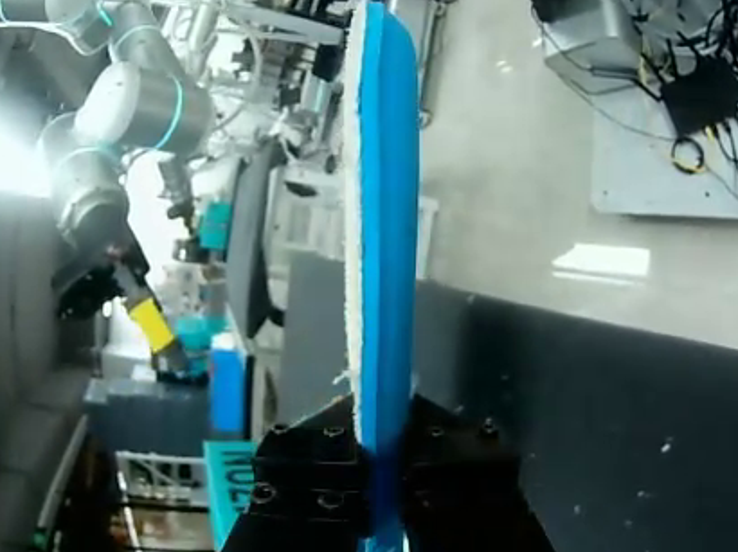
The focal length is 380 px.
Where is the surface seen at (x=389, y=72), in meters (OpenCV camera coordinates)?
(0.004, -0.038, 0.064)

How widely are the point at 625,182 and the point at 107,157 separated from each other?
99.5cm

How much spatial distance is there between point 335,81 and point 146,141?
2.020 meters

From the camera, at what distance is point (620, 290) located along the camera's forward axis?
2.621 feet

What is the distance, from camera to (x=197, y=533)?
310.5 centimetres

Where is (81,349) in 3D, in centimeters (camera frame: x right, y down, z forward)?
(-419.9, 112.4, 432.8)

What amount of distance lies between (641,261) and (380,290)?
3.072 feet

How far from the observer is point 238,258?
1.693 m

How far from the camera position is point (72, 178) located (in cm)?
31.9

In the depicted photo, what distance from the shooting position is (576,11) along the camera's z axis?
1.932 ft

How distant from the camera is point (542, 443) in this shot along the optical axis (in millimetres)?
191

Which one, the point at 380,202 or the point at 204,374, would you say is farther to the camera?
the point at 204,374

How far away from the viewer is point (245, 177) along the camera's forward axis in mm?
1840

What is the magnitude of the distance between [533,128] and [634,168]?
1.512 feet

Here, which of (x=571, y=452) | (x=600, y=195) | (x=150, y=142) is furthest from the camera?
(x=600, y=195)

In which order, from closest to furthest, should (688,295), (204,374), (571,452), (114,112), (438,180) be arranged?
(571,452)
(114,112)
(688,295)
(438,180)
(204,374)

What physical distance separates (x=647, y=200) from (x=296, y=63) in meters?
3.781

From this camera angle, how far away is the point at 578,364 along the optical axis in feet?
0.589

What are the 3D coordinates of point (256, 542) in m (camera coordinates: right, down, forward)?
(-0.023, 0.053, 0.060)

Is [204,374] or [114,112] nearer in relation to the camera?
[114,112]

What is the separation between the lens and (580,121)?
92.2cm

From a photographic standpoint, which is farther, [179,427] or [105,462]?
[105,462]

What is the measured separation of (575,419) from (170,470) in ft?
14.619
